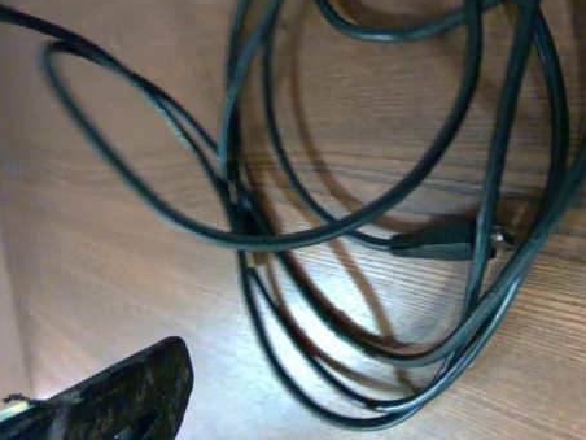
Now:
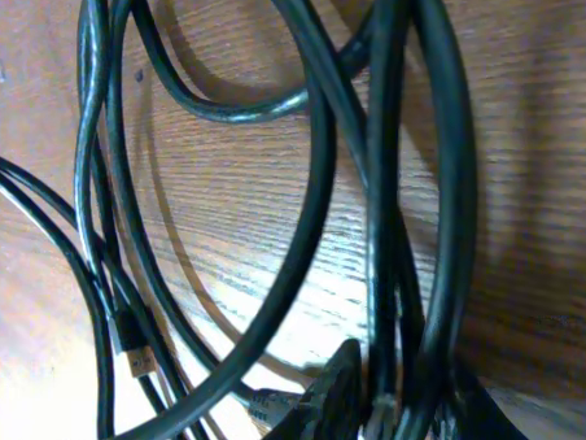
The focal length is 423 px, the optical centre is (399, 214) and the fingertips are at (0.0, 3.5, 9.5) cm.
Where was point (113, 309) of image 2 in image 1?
[237, 214]
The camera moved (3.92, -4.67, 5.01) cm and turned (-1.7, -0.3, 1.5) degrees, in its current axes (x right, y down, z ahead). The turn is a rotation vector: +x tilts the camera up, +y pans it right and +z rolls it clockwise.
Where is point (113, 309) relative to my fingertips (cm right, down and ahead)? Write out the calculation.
Same point in image 1: (237, 214)
Lens distortion: small
With the camera's turn undone = (237, 214) rotated by (1.7, 0.3, -1.5) degrees = (239, 206)
Parallax in x = 239 − 113 = 126 px
Pixels from centre = 239 − 399 = -160 px
Depth = (focal length × move right − pixels from centre × move ahead) ÷ parallax = (423 × 3.92 − (-160) × 5.01) ÷ 126 = (1658.16 − (-801.6)) ÷ 126 = 2459.76 ÷ 126 = 19.5 cm
Right of the camera ≈ -13.4 cm
Down from the camera ≈ 4.4 cm
From the fingertips = (right, down, depth) − fingertips = (-13.4, 4.4, 19.5) − (0.0, 3.5, 9.5) = (-13.4, 0.9, 10.0) cm
Between the fingers? no
